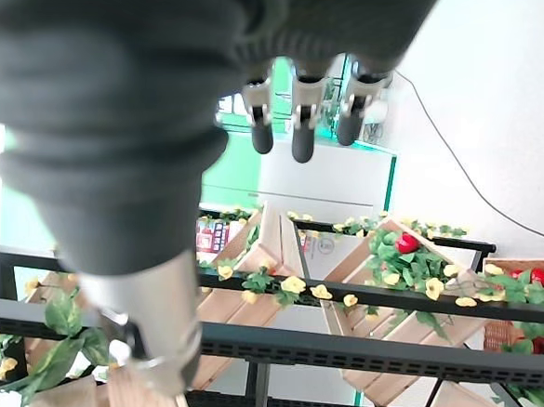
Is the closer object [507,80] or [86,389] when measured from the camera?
[86,389]

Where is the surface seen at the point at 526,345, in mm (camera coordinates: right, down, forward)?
(772, 431, 884)

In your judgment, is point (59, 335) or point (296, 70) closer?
point (296, 70)

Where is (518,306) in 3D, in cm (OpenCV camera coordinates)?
(57.1, 23.9, 68.4)

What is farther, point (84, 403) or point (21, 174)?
point (84, 403)

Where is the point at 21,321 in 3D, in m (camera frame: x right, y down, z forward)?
(-0.352, 0.165, 0.391)

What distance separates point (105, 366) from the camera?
0.40 m

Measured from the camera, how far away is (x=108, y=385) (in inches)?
14.37

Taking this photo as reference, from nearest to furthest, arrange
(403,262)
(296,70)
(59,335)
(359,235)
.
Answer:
1. (296,70)
2. (59,335)
3. (403,262)
4. (359,235)

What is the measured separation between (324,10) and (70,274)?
905 millimetres

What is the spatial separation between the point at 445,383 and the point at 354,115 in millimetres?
471

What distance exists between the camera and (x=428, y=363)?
42.1cm

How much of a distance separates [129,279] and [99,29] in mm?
52

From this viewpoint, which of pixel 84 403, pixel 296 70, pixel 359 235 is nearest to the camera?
pixel 296 70

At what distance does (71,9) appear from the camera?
4.2 centimetres

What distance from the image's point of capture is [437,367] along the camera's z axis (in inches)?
16.68

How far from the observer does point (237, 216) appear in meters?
1.20

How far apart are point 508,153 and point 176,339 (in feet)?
4.95

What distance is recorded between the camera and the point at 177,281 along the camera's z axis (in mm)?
76

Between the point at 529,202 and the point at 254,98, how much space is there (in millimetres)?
1307

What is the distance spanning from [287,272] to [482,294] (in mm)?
455

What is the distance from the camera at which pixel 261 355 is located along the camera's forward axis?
1.364 feet

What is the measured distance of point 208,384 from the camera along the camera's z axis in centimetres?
74.9
